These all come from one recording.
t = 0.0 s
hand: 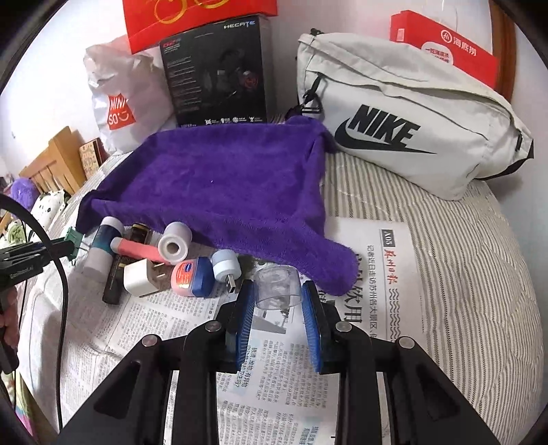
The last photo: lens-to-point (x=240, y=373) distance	13 cm
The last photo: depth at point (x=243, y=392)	11 cm
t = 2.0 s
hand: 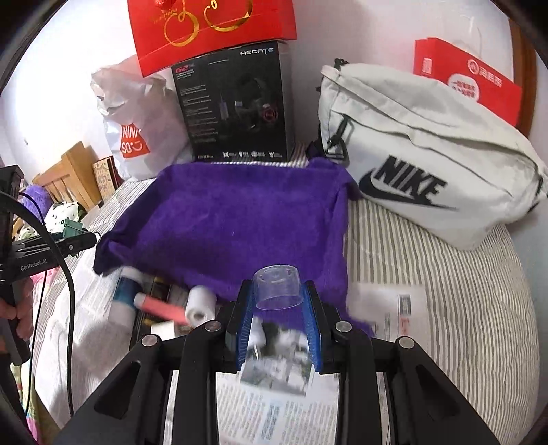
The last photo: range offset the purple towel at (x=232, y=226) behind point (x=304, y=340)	10 cm
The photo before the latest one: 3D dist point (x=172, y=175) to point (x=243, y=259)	20 cm
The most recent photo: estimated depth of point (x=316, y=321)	8 cm
